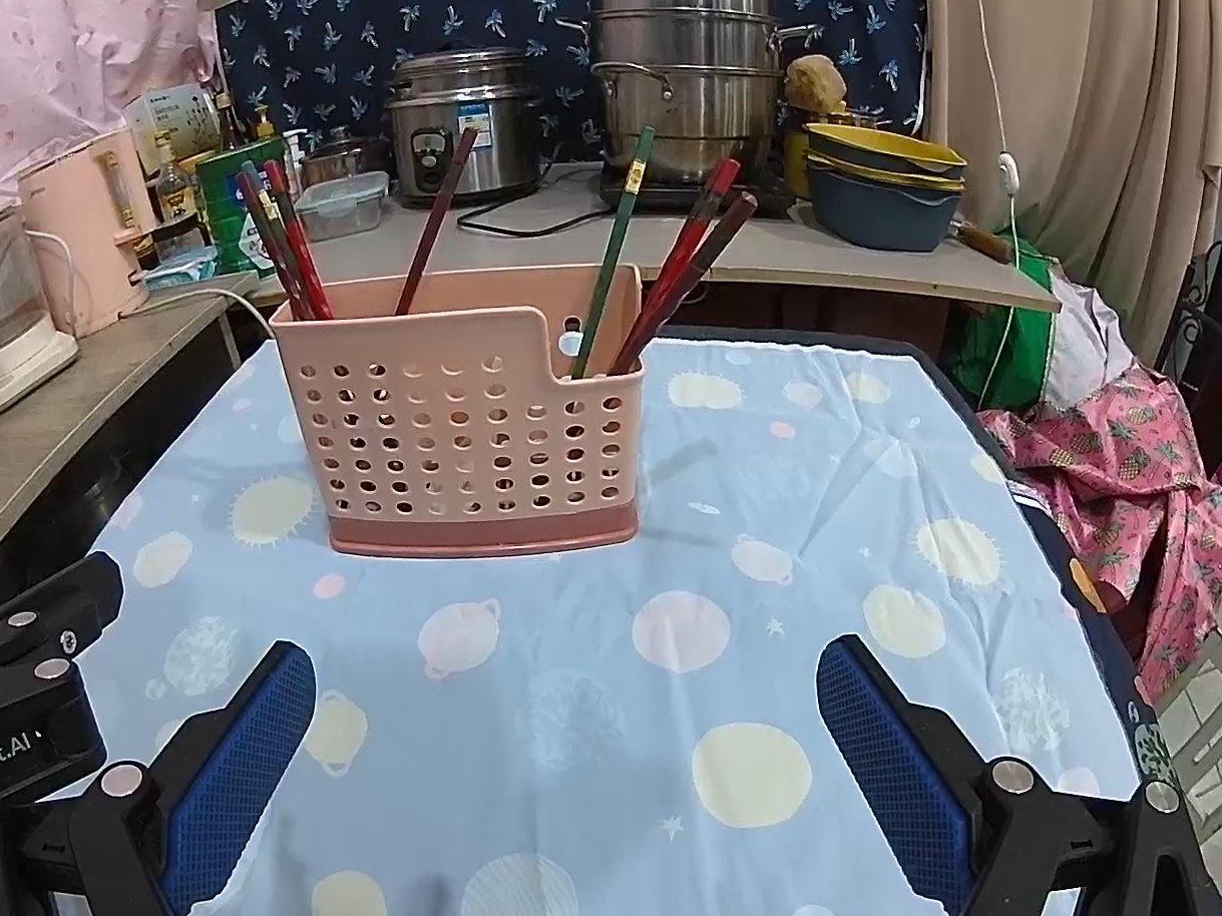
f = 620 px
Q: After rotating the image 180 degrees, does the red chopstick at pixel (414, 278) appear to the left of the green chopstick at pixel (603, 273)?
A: no
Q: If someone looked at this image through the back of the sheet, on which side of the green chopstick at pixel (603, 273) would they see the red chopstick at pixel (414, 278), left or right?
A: right
